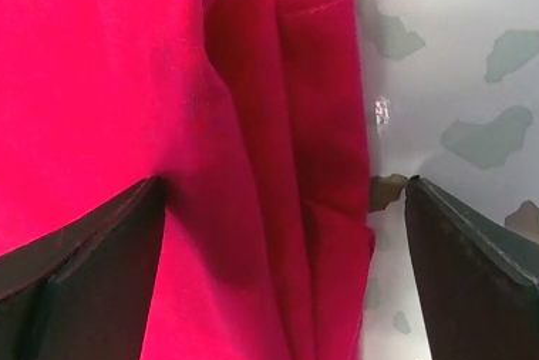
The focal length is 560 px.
Query: How far do I need to slide sideways to line up with the cloth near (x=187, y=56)? (in cm) Answer in a sentence.
Result: Centering the tool tip on the cloth calls for a sideways translation of 2.0cm to the left.
Query: Camera distance of the cloth? (in cm) Answer in a sentence.
Result: Relative to the camera, the cloth sits at a depth of 11.9cm.
